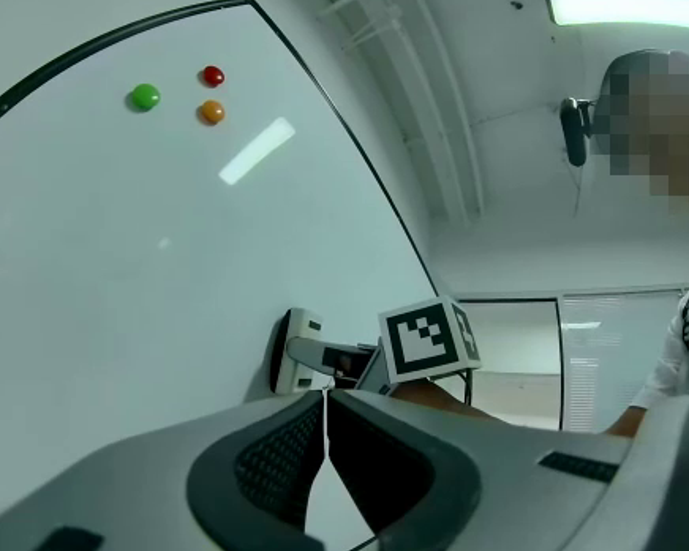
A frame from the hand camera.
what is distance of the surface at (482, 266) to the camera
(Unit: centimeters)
243.1 centimeters

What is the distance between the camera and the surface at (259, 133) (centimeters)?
29.6 centimeters

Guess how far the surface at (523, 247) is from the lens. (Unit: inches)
90.5 inches

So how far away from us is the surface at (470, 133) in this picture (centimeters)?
191.7 centimeters

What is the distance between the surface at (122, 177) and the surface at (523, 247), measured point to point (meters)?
3.045 meters

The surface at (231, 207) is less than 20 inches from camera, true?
Yep

